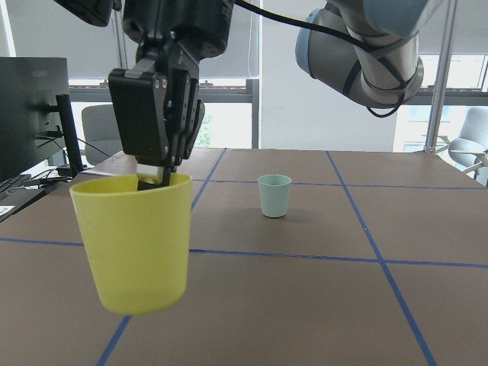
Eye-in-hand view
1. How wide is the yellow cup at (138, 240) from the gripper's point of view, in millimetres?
My estimate is 76 mm.
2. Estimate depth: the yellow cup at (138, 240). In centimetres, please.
It's about 24.6 cm away.
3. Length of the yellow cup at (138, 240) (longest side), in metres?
Around 0.108 m long.
